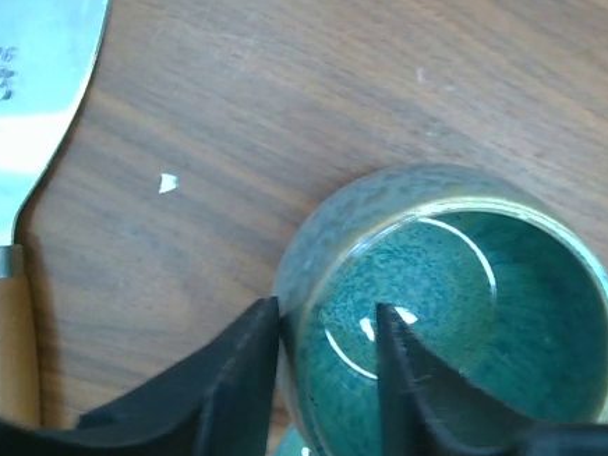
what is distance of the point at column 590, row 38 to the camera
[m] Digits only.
0.212

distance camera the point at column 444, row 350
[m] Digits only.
0.215

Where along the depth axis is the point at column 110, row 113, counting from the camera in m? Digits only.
0.216

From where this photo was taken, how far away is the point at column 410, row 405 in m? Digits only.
0.082

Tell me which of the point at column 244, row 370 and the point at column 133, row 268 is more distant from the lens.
point at column 133, row 268

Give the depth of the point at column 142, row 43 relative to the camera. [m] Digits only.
0.213

